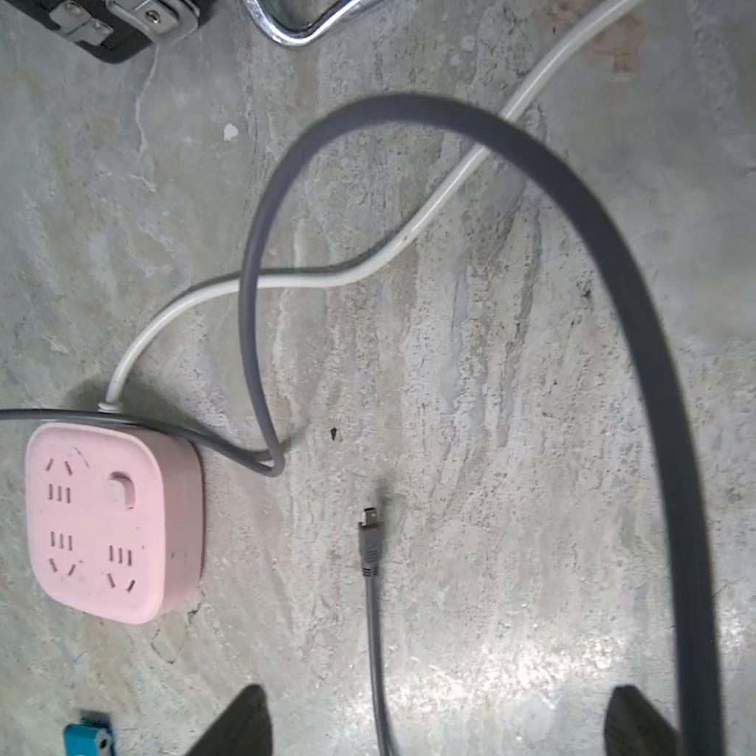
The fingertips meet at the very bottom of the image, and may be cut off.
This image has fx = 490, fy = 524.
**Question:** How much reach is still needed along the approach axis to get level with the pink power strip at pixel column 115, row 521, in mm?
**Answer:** Approximately 151 millimetres.

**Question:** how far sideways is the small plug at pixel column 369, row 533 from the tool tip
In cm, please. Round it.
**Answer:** Left: 3 centimetres.

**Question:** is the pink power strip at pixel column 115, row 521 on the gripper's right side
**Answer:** No.

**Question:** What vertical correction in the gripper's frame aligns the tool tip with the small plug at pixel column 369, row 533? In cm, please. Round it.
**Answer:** Down: 7 centimetres.

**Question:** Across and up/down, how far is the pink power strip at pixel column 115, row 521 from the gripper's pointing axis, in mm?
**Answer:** Left: 169 millimetres, down: 68 millimetres.

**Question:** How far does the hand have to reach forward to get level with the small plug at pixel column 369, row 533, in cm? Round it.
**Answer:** Approximately 14 centimetres.

